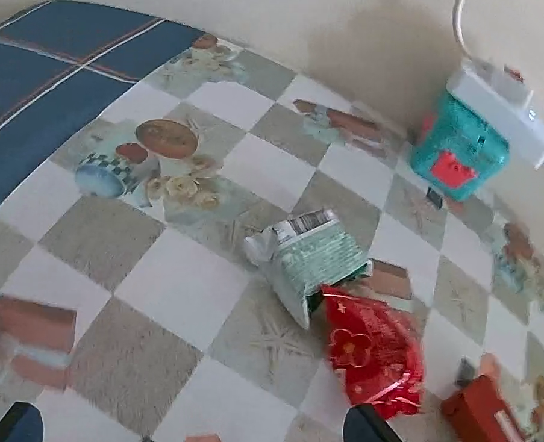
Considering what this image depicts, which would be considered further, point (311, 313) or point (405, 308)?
point (405, 308)

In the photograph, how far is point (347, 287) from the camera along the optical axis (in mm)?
255

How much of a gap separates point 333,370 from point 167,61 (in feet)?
1.082

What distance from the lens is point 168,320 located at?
0.206 metres

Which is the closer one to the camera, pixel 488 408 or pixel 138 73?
pixel 488 408

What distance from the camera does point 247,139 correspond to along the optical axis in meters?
0.314

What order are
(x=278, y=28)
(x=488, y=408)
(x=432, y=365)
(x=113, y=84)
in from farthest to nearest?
(x=278, y=28) → (x=113, y=84) → (x=432, y=365) → (x=488, y=408)

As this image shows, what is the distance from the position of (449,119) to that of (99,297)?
1.053 ft

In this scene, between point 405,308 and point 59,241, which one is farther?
point 405,308

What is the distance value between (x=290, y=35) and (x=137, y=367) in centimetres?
37.4

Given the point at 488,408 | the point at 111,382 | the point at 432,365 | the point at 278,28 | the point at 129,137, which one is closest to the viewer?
the point at 111,382

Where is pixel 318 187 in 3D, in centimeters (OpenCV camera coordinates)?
(3.9, -2.8, 30.5)

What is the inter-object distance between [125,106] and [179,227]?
13.9 centimetres

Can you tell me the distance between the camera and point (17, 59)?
0.319 meters

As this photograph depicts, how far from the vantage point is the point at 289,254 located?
22.5 centimetres

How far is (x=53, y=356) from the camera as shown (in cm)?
17.2

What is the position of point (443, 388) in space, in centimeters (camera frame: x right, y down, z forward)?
(13.4, 11.4, 23.6)

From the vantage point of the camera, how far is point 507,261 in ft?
1.126

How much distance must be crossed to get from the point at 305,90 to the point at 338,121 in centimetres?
5.1

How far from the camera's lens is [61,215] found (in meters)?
0.225

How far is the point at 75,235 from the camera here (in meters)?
0.219

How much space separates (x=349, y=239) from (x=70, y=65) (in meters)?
0.320

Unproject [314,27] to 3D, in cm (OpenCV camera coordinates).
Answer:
(5.7, -21.6, 37.2)
